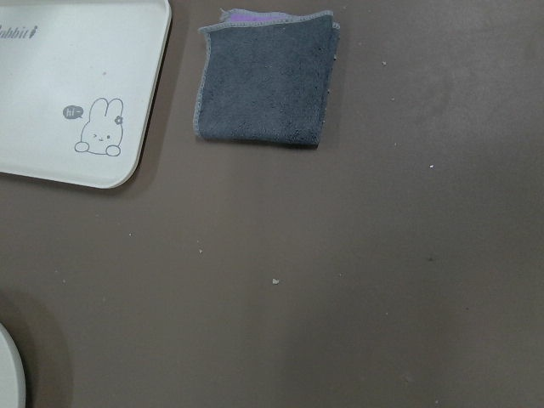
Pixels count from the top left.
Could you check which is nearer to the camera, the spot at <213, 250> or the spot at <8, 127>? spot at <213, 250>
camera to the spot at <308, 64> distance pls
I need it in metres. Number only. 0.354
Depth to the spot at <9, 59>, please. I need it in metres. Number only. 0.477
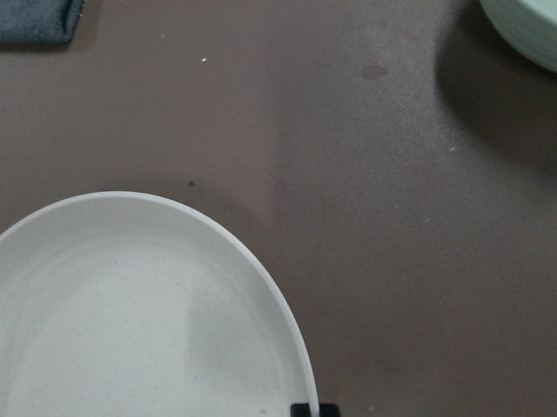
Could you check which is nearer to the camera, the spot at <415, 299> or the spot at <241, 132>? spot at <415, 299>
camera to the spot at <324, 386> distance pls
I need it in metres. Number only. 0.179
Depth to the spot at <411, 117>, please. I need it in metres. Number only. 0.201
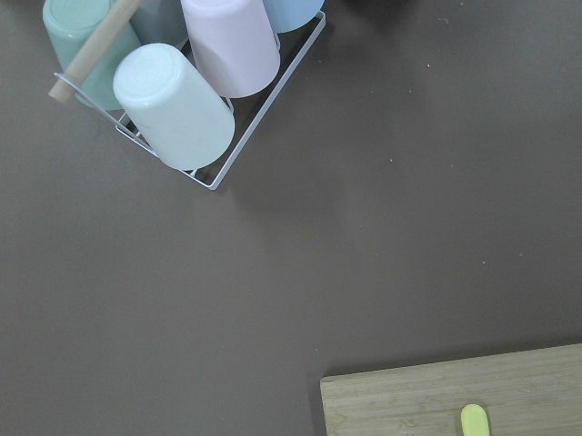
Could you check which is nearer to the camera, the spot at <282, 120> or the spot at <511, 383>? spot at <511, 383>
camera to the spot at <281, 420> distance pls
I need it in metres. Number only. 0.399
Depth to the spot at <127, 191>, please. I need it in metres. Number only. 0.455
